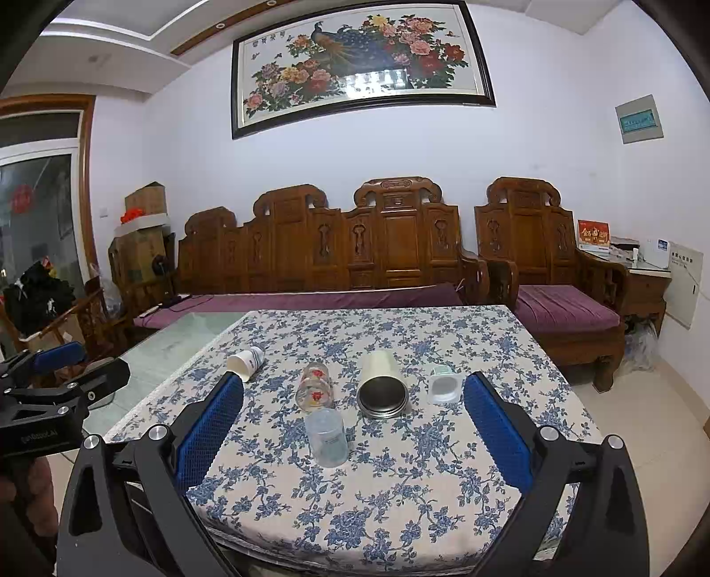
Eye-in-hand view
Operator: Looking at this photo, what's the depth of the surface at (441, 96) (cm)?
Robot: Roughly 128 cm.
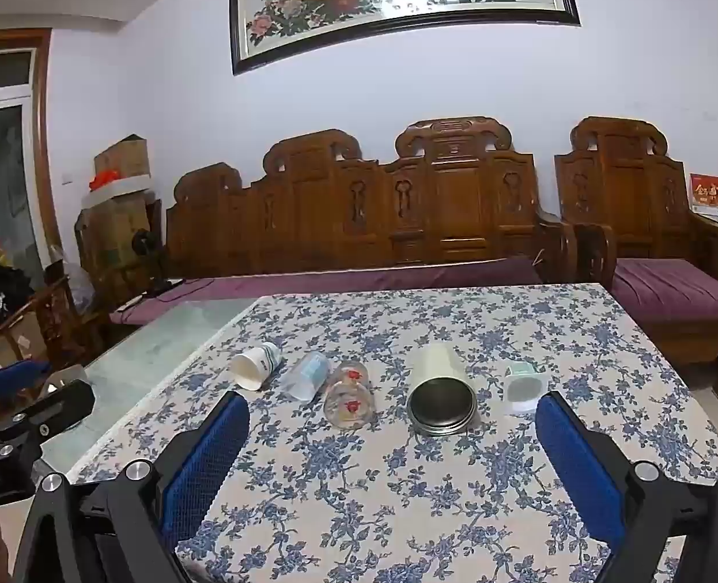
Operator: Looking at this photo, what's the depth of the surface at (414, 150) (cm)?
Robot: Roughly 152 cm.
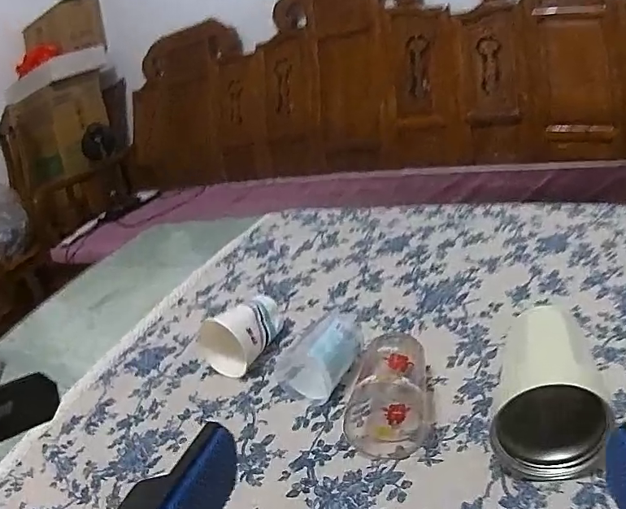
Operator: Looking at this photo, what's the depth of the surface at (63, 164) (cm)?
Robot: Roughly 188 cm.
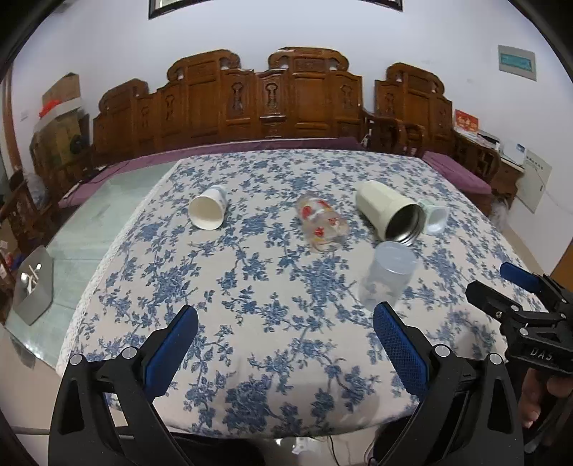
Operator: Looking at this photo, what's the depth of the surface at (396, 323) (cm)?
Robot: Roughly 9 cm.
